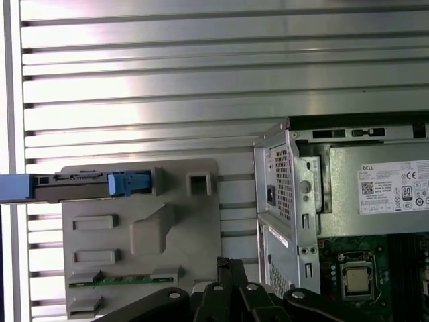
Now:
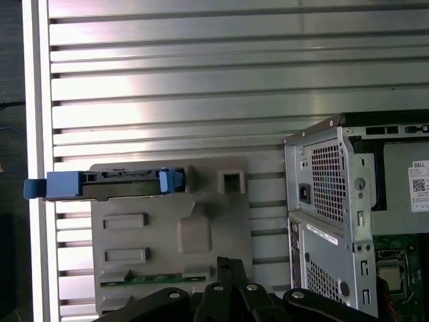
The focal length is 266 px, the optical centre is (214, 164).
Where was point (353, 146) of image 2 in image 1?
[299, 149]
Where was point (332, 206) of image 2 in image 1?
[289, 209]
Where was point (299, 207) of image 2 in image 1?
[267, 209]
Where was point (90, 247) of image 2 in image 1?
[62, 248]
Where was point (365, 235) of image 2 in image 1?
[310, 237]
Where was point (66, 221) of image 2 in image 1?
[38, 223]
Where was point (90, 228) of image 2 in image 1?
[61, 229]
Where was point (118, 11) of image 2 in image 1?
[90, 14]
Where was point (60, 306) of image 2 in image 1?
[31, 307]
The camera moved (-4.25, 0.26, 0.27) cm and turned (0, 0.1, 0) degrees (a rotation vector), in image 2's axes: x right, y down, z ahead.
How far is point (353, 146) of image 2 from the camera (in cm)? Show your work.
Match in image 1: (299, 149)
Lens distortion: small
With the camera's turn undone = (299, 149) rotated by (0, -0.1, 0) degrees = (298, 149)
Parallax in x = 298 - 353 = -55 px
Pixels from centre = 298 - 214 = 84 px
Depth = (focal length * move right - pixels from centre * move ahead) / parallax = (266 * (-4.25) - 84 * 0.27) / (-55) = (-1130.5 - 22.68) / (-55) = -1153.18 / (-55) = 21.0 cm
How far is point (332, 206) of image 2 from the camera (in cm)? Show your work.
Match in image 1: (289, 209)
Lens distortion: small
With the camera's turn undone = (289, 209) rotated by (0, -0.1, 0) degrees = (288, 209)
Parallax in x = 288 - 332 = -44 px
Pixels from centre = 288 - 214 = 74 px
Depth = (focal length * move right - pixels from centre * move ahead) / parallax = (266 * (-4.25) - 74 * 0.27) / (-44) = (-1130.5 - 19.98) / (-44) = -1150.48 / (-44) = 26.1 cm
